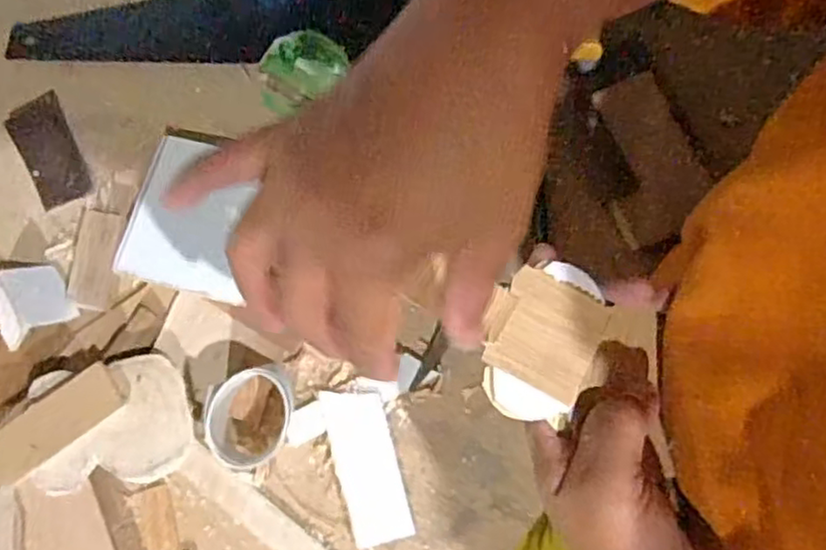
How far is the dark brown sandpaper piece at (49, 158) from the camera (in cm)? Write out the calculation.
Edges: (26, 102), (71, 202)
True size: about 7.7 cm
Size in pixels = sqrt((71 - 26)^2 + (202 - 102)^2) = 110 px
Focal length: about 690 px
Depth = focal length * true size / size in pixels = 690 * 7.7 / 110 = 48.3 cm
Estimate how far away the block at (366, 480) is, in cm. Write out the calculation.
Edges: (348, 391), (386, 544)
True size: about 9.7 cm
Size in pixels = sqrt((386 - 348)^2 + (544 - 391)^2) = 158 px
Depth = focal length * true size / size in pixels = 690 * 9.7 / 158 = 42.4 cm
